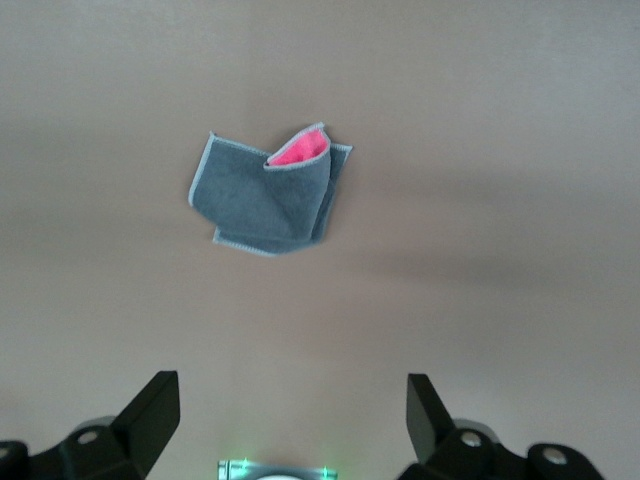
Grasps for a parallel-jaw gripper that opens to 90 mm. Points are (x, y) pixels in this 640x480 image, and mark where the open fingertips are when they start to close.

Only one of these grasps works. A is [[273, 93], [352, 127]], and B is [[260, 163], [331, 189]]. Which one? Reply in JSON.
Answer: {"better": "B", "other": "misses"}

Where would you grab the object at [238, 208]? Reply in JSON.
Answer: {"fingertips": [[255, 166], [334, 189]]}

